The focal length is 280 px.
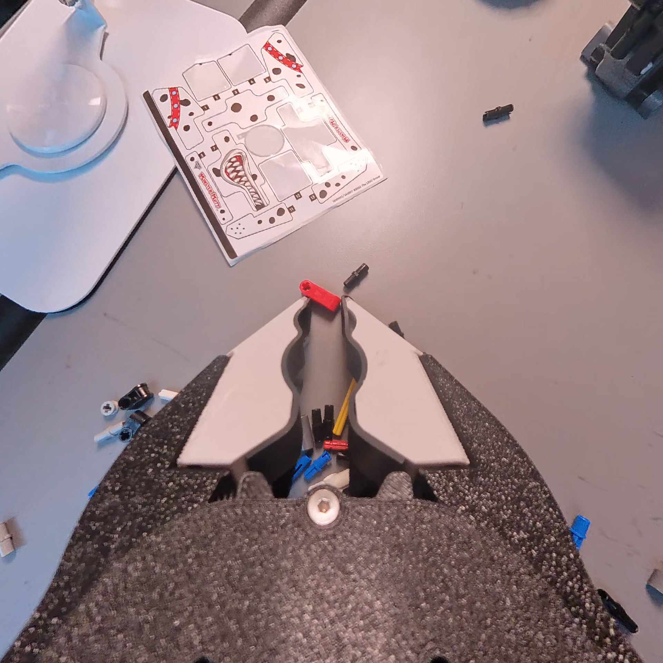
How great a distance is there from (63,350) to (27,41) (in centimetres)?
21.6

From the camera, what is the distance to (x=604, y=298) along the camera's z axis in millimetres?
147

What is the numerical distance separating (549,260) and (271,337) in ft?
0.508

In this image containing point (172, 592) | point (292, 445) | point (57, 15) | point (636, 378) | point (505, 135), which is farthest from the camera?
point (57, 15)

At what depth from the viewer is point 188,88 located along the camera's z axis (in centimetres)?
17.6

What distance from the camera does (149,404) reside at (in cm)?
15.2

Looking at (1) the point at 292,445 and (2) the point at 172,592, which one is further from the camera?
(1) the point at 292,445

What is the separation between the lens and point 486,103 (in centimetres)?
17.0

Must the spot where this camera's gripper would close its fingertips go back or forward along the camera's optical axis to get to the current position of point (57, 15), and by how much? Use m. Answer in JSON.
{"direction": "forward", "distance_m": 0.038}

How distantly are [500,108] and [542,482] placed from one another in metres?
0.200

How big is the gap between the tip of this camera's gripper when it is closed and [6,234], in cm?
20.2

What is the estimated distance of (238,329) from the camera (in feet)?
0.511

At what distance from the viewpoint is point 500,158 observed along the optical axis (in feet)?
0.536

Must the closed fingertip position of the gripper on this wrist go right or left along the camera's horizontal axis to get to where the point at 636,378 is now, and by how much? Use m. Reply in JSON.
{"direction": "right", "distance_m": 0.153}

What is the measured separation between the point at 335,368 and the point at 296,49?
0.685 feet

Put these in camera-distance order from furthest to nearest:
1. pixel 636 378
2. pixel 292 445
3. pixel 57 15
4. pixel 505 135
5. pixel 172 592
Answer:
pixel 57 15
pixel 505 135
pixel 636 378
pixel 292 445
pixel 172 592

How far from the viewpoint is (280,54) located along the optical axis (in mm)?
181

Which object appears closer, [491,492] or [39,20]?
[491,492]

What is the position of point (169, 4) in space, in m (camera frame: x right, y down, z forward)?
(-0.112, -0.224, 0.191)

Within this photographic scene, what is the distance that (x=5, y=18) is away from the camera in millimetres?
1138

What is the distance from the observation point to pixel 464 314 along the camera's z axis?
0.493ft

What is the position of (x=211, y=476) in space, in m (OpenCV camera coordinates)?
(-0.026, 0.032, 0.061)

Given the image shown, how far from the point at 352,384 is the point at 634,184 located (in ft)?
0.635

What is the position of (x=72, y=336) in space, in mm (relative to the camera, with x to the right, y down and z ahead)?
(-149, 3, 160)

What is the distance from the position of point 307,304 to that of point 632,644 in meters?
0.208

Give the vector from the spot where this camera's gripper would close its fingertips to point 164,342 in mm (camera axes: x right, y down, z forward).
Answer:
(-94, 21, 4)
